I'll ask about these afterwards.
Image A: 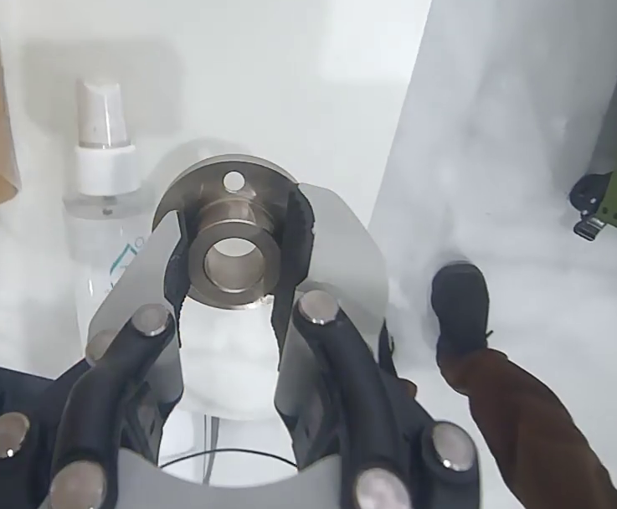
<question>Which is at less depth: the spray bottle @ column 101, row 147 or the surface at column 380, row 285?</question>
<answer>The surface at column 380, row 285</answer>
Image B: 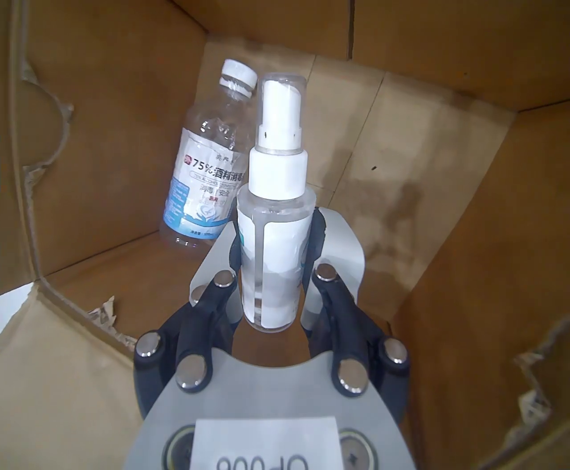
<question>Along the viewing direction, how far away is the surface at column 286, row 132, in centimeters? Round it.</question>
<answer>Around 9 centimetres</answer>
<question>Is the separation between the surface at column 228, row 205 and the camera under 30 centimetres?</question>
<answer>Yes</answer>
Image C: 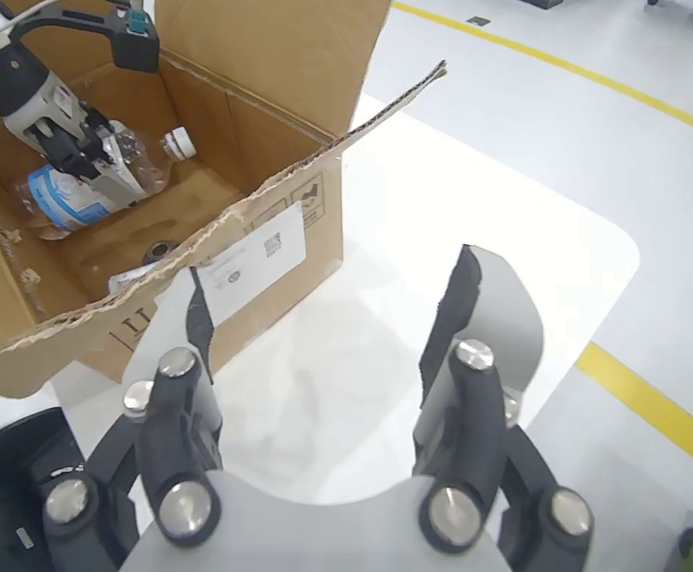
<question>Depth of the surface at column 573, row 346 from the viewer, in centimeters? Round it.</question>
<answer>Around 36 centimetres</answer>
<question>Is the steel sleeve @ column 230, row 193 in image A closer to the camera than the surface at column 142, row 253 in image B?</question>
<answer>Yes</answer>
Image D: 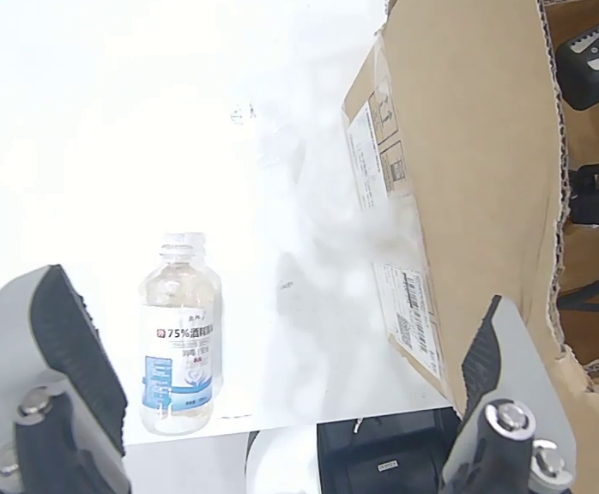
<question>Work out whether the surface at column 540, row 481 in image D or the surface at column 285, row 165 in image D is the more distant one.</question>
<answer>The surface at column 285, row 165 in image D</answer>
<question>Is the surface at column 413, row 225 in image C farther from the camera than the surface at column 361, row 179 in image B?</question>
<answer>Yes</answer>
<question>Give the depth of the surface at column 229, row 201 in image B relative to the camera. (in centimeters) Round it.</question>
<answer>Around 21 centimetres</answer>
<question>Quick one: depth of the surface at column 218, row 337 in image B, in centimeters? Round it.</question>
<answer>Around 7 centimetres</answer>
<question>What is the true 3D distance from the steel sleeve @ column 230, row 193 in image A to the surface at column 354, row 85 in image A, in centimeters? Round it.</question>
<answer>Around 8 centimetres</answer>
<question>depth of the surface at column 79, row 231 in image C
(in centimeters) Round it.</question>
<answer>Around 40 centimetres</answer>
